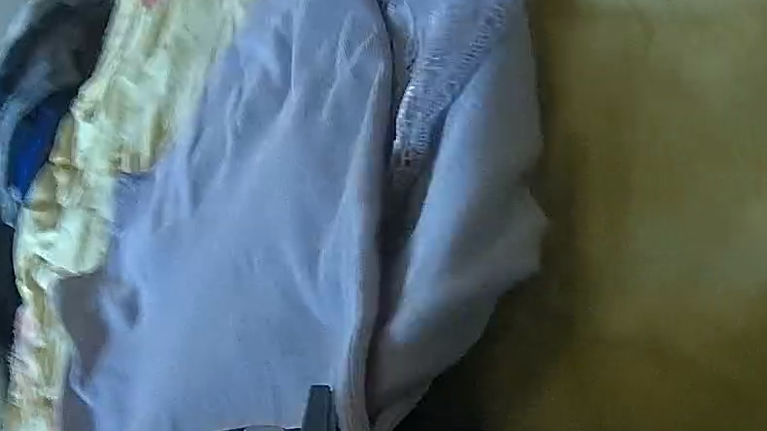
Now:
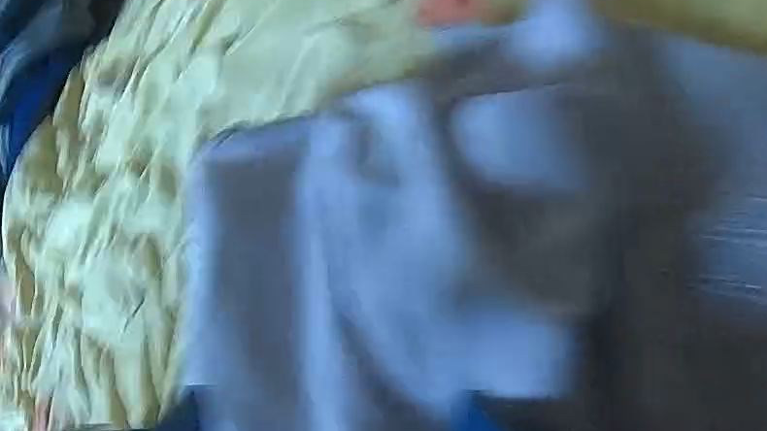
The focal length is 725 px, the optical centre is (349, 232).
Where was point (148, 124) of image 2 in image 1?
[121, 127]
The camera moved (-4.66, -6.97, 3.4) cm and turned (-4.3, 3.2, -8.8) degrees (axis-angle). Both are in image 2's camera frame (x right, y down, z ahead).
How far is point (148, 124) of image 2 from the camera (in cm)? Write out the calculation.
Same point in image 1: (121, 127)
Lens distortion: too large to triangulate
Depth by eye ≈ 45.2 cm
